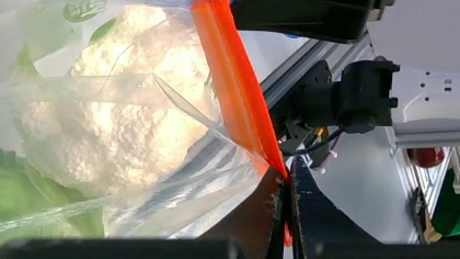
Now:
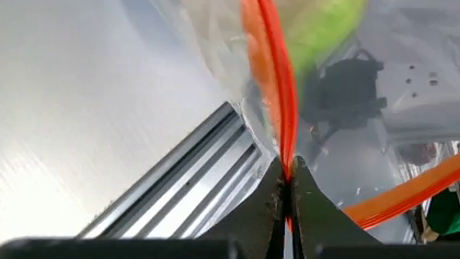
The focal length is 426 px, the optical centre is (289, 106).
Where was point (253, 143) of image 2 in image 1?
hidden
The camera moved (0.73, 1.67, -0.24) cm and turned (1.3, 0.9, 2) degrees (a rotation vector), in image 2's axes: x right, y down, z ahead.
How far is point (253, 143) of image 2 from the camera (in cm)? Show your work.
Same point in image 1: hidden, so can't triangulate
Estimated depth ~ 55.5 cm
